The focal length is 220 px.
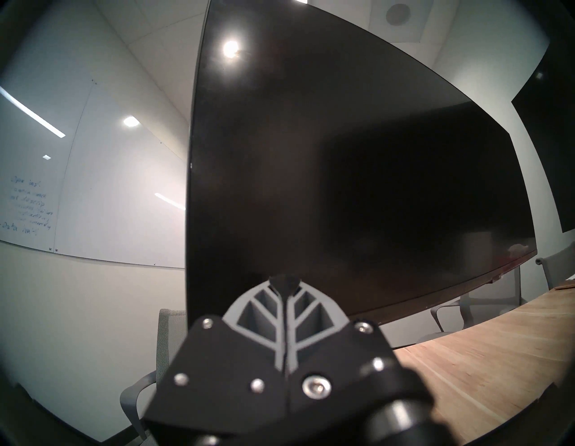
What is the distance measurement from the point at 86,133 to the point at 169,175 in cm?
95.8

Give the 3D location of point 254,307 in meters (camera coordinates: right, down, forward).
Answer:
(-0.014, 0.038, 0.094)

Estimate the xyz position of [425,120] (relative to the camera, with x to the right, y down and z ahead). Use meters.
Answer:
(0.171, -0.124, 0.245)

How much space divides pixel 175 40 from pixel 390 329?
3491 mm

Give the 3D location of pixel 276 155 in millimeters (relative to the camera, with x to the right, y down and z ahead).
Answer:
(-7, -49, 159)

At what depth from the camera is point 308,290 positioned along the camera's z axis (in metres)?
0.105

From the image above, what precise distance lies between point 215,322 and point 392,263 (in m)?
0.158

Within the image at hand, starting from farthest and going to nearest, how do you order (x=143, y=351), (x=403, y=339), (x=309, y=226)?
(x=403, y=339) → (x=143, y=351) → (x=309, y=226)

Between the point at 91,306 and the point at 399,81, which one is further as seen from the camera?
the point at 91,306

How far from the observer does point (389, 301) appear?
174 millimetres

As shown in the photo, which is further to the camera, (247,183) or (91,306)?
(91,306)

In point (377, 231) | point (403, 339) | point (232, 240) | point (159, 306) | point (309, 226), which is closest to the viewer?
point (232, 240)

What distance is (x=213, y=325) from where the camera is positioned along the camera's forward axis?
7.7cm

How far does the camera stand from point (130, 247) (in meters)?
1.478

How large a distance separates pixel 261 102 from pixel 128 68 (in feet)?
7.792

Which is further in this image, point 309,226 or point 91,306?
point 91,306

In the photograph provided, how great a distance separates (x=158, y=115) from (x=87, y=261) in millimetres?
1640

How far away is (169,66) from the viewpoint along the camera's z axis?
1.880 metres

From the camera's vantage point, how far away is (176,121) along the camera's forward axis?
2391 millimetres

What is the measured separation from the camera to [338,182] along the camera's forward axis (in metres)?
0.176

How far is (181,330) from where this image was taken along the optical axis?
2.852 ft

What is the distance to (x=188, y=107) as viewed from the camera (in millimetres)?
2439

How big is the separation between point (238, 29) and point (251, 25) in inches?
0.63
